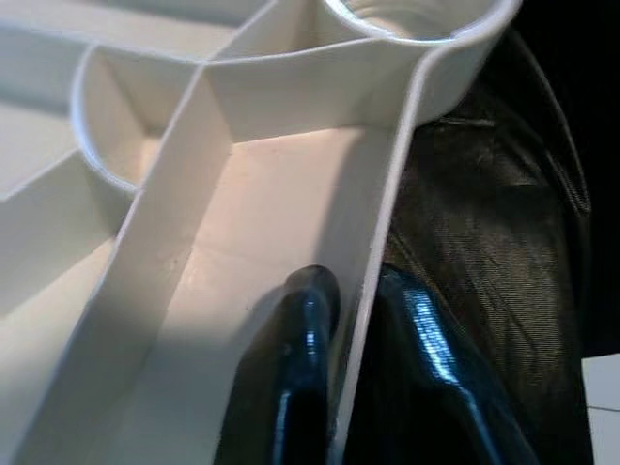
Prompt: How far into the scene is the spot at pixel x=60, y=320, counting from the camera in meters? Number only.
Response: 0.109

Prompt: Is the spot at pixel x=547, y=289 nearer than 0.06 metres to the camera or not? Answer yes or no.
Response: no

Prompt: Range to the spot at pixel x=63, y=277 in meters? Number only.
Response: 0.116

